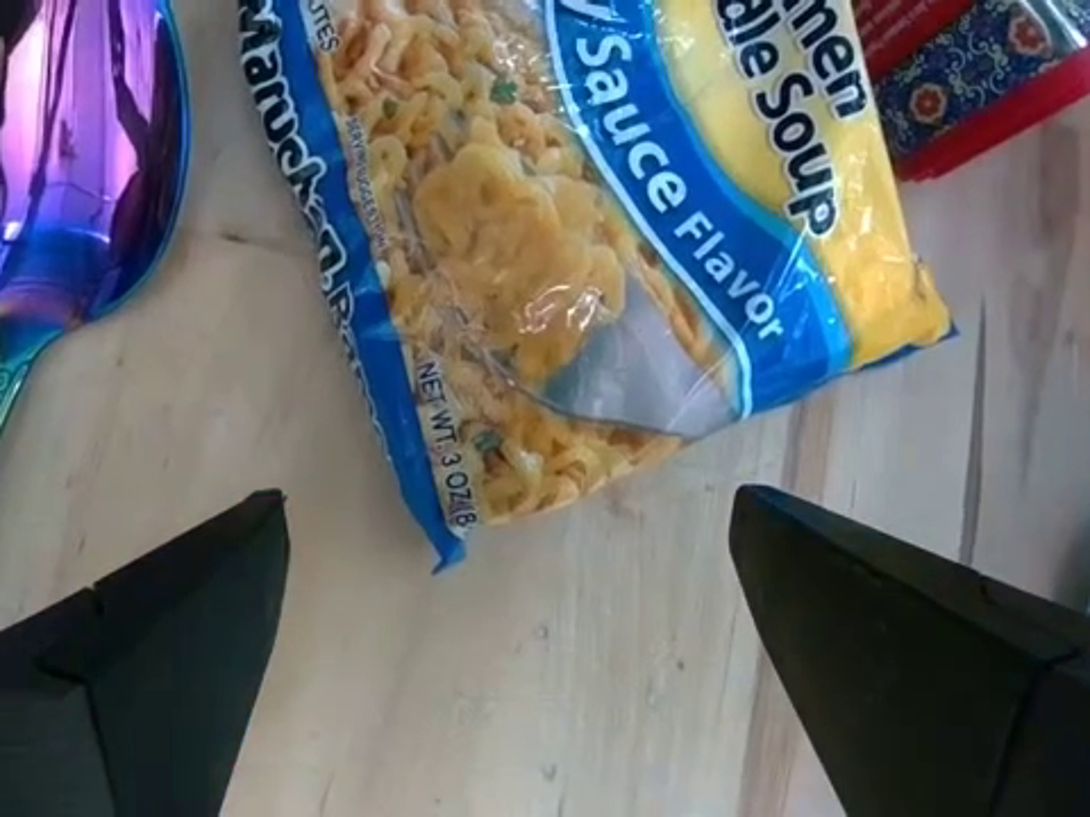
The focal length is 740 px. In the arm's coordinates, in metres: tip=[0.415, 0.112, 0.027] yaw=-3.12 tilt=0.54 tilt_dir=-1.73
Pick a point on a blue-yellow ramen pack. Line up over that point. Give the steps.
Blue-yellow ramen pack: pixel (577, 250)
Spot straight below the gripper: (520, 531)
Offset right in the picture ≈ 0.008 m
Offset up in the picture ≈ 0.044 m
Picture right, in the arm's axes = (cos(yaw), sin(yaw)) = (cos(-3.12), sin(-3.12)) = (-1.000, -0.022)
Picture up, in the arm's axes = (-sin(yaw), cos(yaw)) = (0.022, -1.000)
Move = offset right * picture right + offset up * picture up = 0.008 * (-1.000, -0.022) + 0.044 * (0.022, -1.000) = (-0.007, -0.044) m
Goal = tip + move = (0.415, 0.112) + (-0.007, -0.044) = (0.408, 0.068) m
Distance to move = sqrt((-0.007)^2 + (-0.044)^2) = 0.045 m
Lined up to begin with (within 0.02 m)? 0.045 >= 0.02, so no
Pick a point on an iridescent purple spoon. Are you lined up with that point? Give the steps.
Iridescent purple spoon: pixel (46, 205)
Spot straight below the gripper: (520, 531)
Offset right in the picture ≈ -0.077 m
Offset up in the picture ≈ 0.052 m
Picture right, in the arm's axes = (cos(yaw), sin(yaw)) = (cos(-3.12), sin(-3.12)) = (-1.000, -0.022)
Picture up, in the arm's axes = (-sin(yaw), cos(yaw)) = (0.022, -1.000)
Move = offset right * picture right + offset up * picture up = -0.077 * (-1.000, -0.022) + 0.052 * (0.022, -1.000) = (0.078, -0.050) m
Goal = tip + move = (0.415, 0.112) + (0.078, -0.050) = (0.493, 0.062) m
Distance to move = sqrt(0.078^2 + (-0.050)^2) = 0.093 m
Lined up (within 0.02 m)? 0.093 >= 0.02, so no
